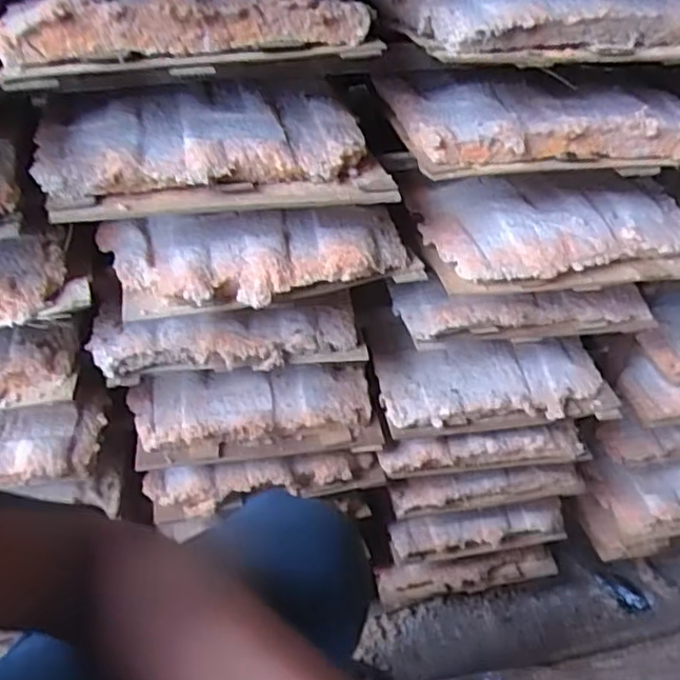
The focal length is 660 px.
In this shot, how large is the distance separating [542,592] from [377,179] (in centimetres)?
68.6

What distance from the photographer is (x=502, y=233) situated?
0.50m

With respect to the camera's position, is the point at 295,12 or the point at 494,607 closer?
the point at 295,12

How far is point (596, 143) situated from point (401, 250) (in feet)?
0.50

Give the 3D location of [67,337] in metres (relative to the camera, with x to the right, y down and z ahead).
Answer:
(-0.229, -0.002, 0.554)

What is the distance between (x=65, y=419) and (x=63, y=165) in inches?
10.24

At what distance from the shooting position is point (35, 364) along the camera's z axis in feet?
1.70

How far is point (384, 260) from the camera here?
1.589ft

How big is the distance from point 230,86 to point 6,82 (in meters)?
0.15

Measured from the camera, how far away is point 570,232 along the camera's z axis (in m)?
0.51

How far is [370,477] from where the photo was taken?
0.65m

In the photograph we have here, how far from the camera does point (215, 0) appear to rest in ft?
1.20

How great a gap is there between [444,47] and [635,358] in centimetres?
47.0

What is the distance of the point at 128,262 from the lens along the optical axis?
474 millimetres

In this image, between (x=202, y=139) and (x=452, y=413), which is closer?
(x=202, y=139)

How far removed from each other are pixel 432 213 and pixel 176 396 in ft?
0.92

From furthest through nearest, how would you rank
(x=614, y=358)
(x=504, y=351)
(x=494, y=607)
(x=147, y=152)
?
(x=494, y=607), (x=614, y=358), (x=504, y=351), (x=147, y=152)

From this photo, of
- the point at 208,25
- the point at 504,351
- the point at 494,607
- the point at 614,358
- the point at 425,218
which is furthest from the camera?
the point at 494,607

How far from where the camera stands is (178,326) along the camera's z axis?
0.53 metres

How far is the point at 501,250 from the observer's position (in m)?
0.49

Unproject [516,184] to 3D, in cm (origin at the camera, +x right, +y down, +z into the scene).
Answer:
(14.6, -12.8, 54.5)

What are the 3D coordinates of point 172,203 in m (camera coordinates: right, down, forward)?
(-0.107, -0.087, 0.422)

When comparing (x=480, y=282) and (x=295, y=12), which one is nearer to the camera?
(x=295, y=12)
